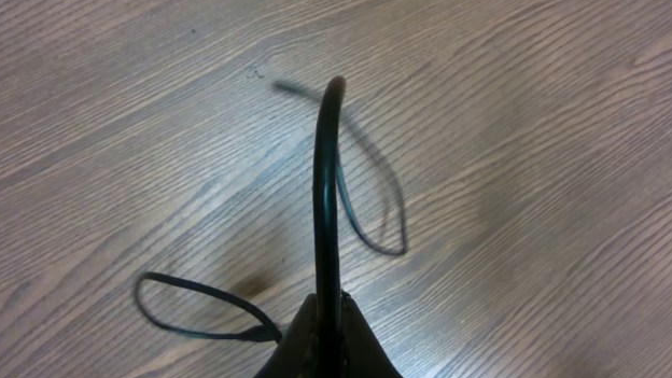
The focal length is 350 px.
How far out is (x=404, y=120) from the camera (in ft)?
1.244

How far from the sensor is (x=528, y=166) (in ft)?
1.311

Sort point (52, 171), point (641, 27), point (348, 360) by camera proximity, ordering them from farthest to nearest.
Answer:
1. point (641, 27)
2. point (52, 171)
3. point (348, 360)

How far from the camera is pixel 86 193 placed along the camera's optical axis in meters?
0.322

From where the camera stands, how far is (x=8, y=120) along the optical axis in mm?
316

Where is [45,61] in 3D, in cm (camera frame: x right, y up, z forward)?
(-27.3, 12.0, 32.5)

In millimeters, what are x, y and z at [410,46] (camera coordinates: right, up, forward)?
(83, 158, 387)

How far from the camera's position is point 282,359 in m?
0.061

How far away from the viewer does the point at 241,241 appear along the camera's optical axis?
34.2 centimetres

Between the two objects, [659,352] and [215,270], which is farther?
[659,352]

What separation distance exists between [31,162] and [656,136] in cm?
68.9

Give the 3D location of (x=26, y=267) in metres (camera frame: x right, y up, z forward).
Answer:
(-0.278, -0.071, 0.310)

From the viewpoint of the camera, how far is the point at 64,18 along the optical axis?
1.084ft

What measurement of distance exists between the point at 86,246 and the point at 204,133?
149mm

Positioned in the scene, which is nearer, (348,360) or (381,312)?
(348,360)

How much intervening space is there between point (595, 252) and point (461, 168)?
192 millimetres

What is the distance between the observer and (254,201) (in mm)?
347

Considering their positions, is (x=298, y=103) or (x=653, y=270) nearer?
(x=298, y=103)

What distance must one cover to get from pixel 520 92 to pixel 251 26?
31.1cm

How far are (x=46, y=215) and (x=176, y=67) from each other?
182 millimetres

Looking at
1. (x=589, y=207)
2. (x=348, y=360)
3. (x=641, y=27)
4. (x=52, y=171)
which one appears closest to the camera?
(x=348, y=360)

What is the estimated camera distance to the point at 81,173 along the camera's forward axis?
323 millimetres

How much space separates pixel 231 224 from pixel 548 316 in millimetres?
361
